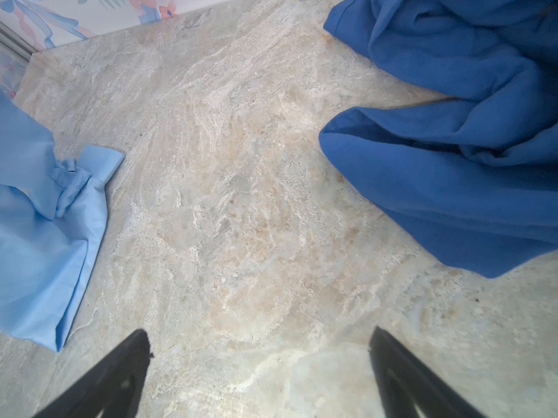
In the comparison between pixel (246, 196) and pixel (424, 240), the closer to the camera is pixel (424, 240).
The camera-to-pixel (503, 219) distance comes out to 16.5 centimeters.
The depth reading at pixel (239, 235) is 27.9 centimeters.
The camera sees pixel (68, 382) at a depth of 28.3 centimeters.
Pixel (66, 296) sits 30.6 centimeters from the camera.
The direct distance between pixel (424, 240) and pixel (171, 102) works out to 38.4 centimeters.
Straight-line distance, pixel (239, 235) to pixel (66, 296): 26.2 centimeters.
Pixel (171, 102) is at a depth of 36.3 centimeters.
